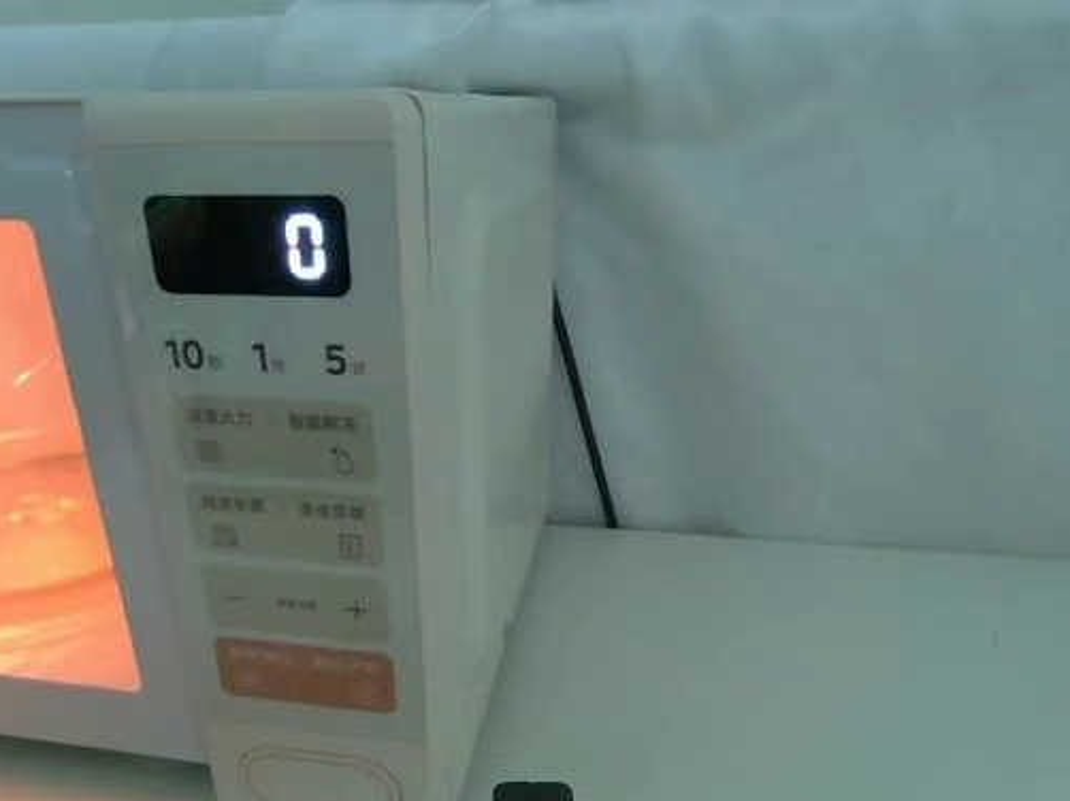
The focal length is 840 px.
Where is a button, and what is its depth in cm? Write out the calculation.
Position in the image: (293, 778)
Edge pixels: (242, 774), (400, 794)
Span in pixels = √((400 − 242)² + (794 − 774)²) = 159 px
True span ≈ 5.6 cm
Distance from the camera = focal length × true span ÷ span in pixels = 840 × 5.6 ÷ 159 = 29.6 cm
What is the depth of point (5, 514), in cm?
44.8
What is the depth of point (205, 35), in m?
0.45
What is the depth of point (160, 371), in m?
0.23
